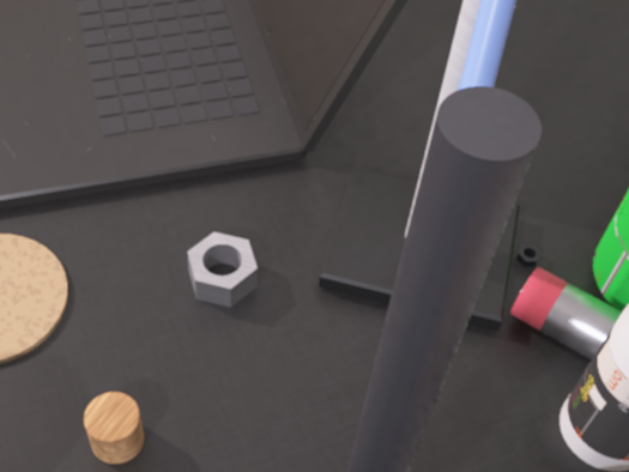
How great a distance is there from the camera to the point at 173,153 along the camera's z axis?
0.606m

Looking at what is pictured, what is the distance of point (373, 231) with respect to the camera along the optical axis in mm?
573

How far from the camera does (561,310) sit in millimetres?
527

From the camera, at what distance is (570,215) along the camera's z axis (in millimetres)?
613

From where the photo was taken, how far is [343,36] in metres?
0.583

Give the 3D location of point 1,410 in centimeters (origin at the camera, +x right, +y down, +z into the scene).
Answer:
(-17.6, 9.8, 49.3)

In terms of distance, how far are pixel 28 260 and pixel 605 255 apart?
359 millimetres

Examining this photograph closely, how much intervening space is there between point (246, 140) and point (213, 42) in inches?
4.14

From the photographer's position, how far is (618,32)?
0.737m

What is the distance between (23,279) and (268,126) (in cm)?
19.9

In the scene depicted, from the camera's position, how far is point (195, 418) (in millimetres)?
499

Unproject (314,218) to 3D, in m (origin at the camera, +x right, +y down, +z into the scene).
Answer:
(0.000, -0.012, 0.595)

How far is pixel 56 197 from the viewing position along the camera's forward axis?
586 millimetres
